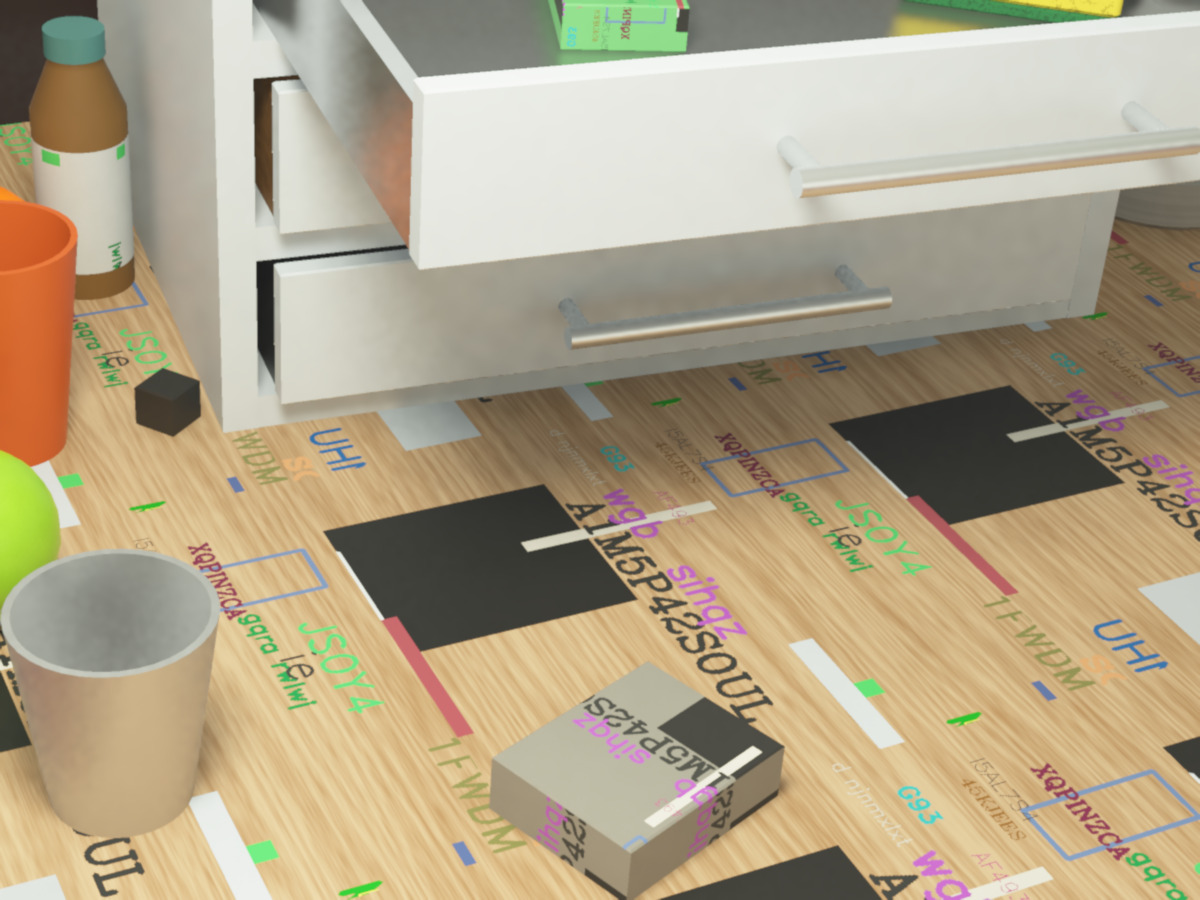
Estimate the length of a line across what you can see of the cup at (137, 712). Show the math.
Real size ≈ 10.4 cm
Edge pixels: (93, 551), (168, 823)
Size in pixels = √((168 − 93)² + (823 − 551)²) = 282 px
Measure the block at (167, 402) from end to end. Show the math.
Real size ≈ 3.3 cm
Edge pixels: (134, 391), (200, 413)
Size in pixels = √((200 − 134)² + (413 − 391)²) = 70 px
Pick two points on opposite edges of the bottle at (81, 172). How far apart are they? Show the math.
Real size ≈ 14.5 cm
Edge pixels: (71, 16), (90, 299)
Size in pixels = √((90 − 71)² + (299 − 16)²) = 284 px
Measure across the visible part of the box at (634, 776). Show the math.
Real size ≈ 9.1 cm
Edge pixels: (541, 843), (726, 711)
Size in pixels = √((726 − 541)² + (843 − 711)²) = 227 px
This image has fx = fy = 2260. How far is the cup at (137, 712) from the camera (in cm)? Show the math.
Distance = focal length × real size ÷ size in pixels = 2260 × 10.4 ÷ 282 = 83.3 cm
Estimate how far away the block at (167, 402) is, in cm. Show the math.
Distance = focal length × real size ÷ size in pixels = 2260 × 3.3 ÷ 70 = 106.5 cm
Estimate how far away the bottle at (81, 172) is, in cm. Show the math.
Distance = focal length × real size ÷ size in pixels = 2260 × 14.5 ÷ 284 = 115.4 cm
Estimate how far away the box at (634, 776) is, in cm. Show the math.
Distance = focal length × real size ÷ size in pixels = 2260 × 9.1 ÷ 227 = 90.6 cm
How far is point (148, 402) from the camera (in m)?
1.06
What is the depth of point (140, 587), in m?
0.84
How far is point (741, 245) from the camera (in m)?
1.10
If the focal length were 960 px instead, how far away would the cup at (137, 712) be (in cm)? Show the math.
Distance = focal length × real size ÷ size in pixels = 960 × 10.4 ÷ 282 = 35.4 cm
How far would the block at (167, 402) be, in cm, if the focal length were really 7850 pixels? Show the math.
Distance = focal length × real size ÷ size in pixels = 7850 × 3.3 ÷ 70 = 370.1 cm
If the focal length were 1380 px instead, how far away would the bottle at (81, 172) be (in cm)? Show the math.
Distance = focal length × real size ÷ size in pixels = 1380 × 14.5 ÷ 284 = 70.5 cm
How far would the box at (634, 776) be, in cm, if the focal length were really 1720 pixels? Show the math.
Distance = focal length × real size ÷ size in pixels = 1720 × 9.1 ÷ 227 = 69.0 cm
